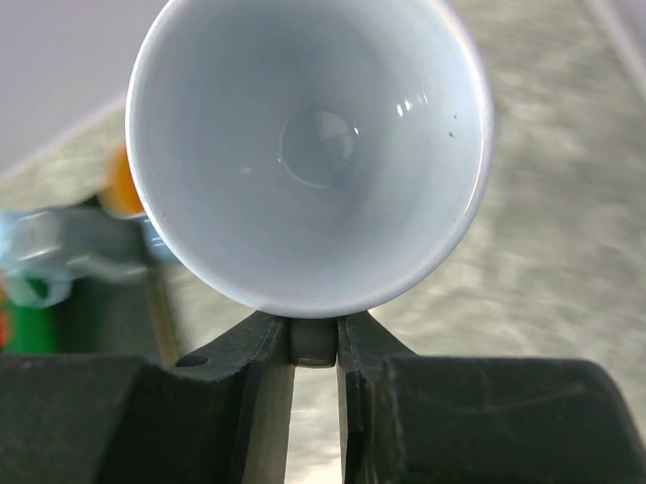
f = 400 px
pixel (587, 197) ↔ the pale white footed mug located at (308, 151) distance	30.3 centimetres.
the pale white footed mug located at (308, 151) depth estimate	13.1 centimetres.
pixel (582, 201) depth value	33.4 centimetres.
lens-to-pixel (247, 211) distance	11.5 centimetres.
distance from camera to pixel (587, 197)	33.3 centimetres.
